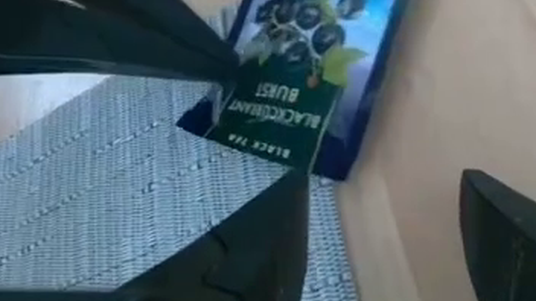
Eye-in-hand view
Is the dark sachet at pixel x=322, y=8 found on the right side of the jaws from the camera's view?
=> No.
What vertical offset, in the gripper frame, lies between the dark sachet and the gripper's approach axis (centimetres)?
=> up: 3.6
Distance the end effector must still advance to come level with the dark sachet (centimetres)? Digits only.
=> 4.5
